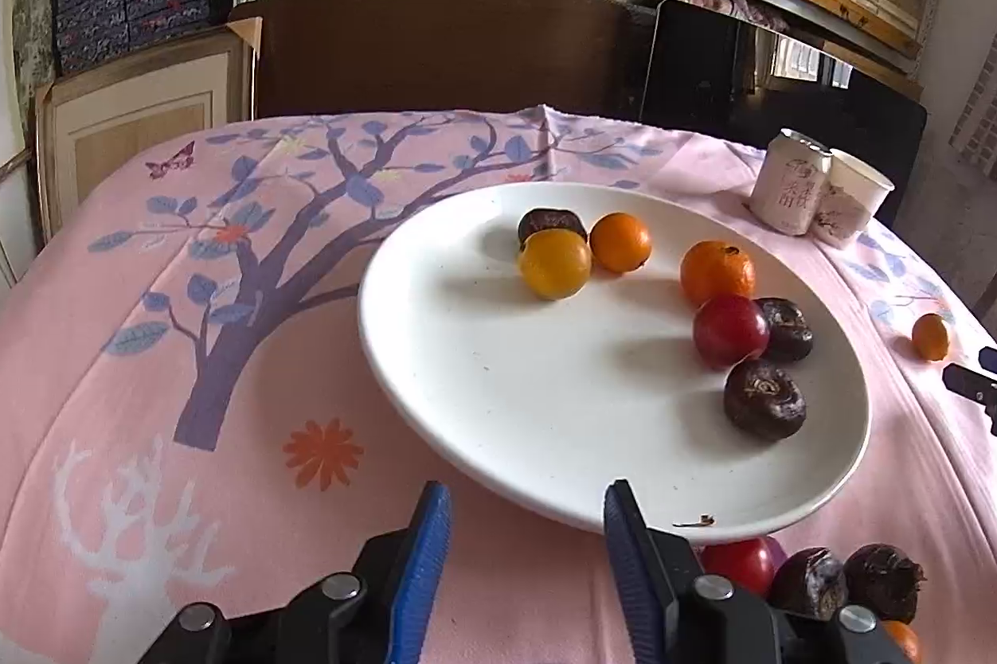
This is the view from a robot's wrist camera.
To reach the chestnut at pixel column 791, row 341 starting at the orange at pixel column 619, row 236, which would be the wrong way to move in the image, right or left?
Left.
If image x increased to the left instead, would the x of the orange at pixel column 619, row 236 minus the x of the chestnut be negative or positive?
Positive.
A vertical line starts at the photo's centre and slides sideways. To reach a side edge without ever crossing the red fruit at pixel column 729, row 330, which way should it slide, right or left?
Left.
